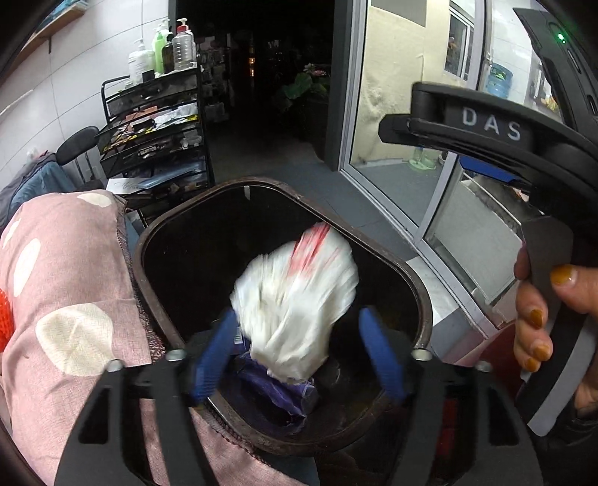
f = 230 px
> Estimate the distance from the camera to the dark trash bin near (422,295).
7.6 in
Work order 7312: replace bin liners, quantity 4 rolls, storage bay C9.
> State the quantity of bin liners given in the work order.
4 rolls
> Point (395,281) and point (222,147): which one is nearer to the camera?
point (395,281)
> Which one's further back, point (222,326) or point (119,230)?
point (119,230)
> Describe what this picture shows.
A hand holds a gripper marked DAS over a dark bin as a crumpled white item with a red mark hovers or drops between its blue-tipped jaws, beside a pink fabric with pale spots, a black rack of bottles and a glass door.
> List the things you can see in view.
In view are a gripper, a hand with painted nails, a dark bin, a crumpled white item, a purple wrapper, pink spotted fabric, a black rack, bottles, a plant and a glass door.
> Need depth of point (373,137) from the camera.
57.9 in
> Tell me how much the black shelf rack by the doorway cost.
I can't tell what the rack cost from the photo.
